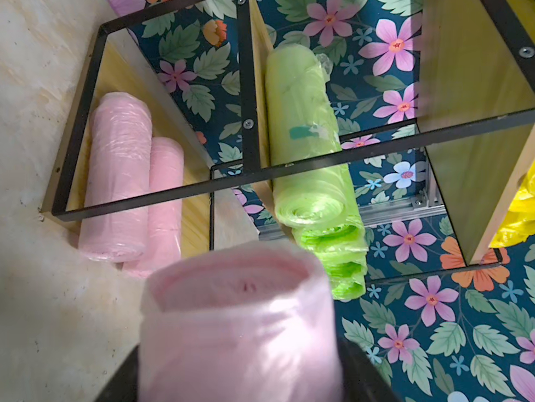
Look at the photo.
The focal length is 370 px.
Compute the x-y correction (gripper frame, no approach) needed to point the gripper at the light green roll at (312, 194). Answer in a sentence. The gripper should go 1.5 inches to the right and 1.8 inches down.
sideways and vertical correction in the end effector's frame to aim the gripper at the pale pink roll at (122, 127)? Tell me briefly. Go 4.5 inches to the left and 1.6 inches down.
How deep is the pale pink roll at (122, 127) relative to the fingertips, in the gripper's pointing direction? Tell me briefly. That'd be 9.4 inches.
